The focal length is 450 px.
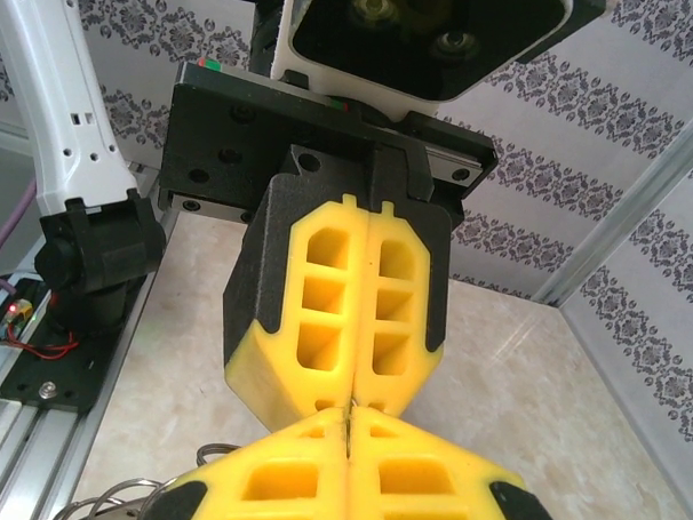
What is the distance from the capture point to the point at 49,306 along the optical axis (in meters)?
0.411

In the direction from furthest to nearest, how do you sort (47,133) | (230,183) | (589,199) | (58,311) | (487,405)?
(589,199) → (487,405) → (58,311) → (47,133) → (230,183)

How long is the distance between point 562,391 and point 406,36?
27.31 inches

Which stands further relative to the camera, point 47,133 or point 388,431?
point 47,133

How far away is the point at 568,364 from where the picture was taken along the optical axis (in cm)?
73.2

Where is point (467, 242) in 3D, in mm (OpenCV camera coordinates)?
(222, -32, 830)

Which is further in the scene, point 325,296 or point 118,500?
point 118,500

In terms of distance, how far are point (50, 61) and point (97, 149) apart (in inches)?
2.64

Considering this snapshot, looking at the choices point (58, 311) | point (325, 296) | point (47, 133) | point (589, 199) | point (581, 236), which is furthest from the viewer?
point (581, 236)

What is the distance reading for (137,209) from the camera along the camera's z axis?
37.4 cm

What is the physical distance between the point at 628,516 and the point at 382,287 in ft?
2.002

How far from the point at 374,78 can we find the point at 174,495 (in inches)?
4.08

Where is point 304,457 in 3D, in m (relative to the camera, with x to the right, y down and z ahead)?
(-0.007, 0.031, 0.071)

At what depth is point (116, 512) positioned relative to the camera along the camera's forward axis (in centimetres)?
32.4

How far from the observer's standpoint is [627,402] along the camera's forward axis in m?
0.720

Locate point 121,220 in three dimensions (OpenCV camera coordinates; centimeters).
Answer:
(-18.4, -3.3, 36.6)

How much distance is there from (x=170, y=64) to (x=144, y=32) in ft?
0.151

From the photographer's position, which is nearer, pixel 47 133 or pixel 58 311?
pixel 47 133

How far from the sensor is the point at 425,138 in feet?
0.467

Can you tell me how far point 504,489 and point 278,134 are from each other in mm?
94

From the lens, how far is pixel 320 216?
0.108 metres

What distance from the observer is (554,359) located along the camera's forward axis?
0.724m

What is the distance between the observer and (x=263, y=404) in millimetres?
108
